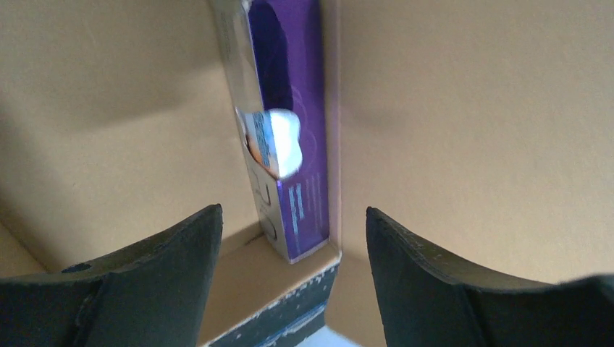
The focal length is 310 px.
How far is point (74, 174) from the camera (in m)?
0.175
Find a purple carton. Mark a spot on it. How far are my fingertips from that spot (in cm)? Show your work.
Where the fingertips would meet: at (293, 212), depth ~ 14.9 cm
Purple carton: at (269, 29), depth ~ 14.8 cm
Ahead = object depth - fingertip depth = 14.8 - 14.9 = -0.1 cm
Right of the fingertips ~ -1.1 cm
Down from the fingertips ~ -8.7 cm
Straight-line distance = sqrt(ahead**2 + right**2 + down**2) = sqrt((-0.1)**2 + (-1.1)**2 + (-8.7)**2) = 8.8 cm
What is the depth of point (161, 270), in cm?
8.8
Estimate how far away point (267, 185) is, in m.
0.217
